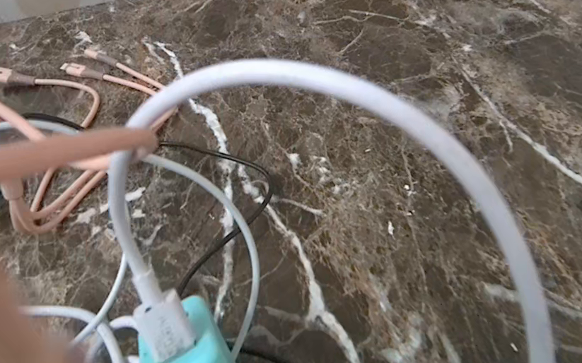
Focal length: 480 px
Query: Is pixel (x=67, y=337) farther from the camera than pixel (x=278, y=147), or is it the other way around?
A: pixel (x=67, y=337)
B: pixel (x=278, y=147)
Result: B
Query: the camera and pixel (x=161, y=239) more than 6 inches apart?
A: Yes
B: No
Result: A
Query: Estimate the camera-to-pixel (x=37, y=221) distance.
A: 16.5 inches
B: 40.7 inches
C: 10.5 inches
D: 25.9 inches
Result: C
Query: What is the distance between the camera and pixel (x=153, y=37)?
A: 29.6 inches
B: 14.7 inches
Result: B
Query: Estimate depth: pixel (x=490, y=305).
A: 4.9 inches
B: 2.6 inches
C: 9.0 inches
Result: C
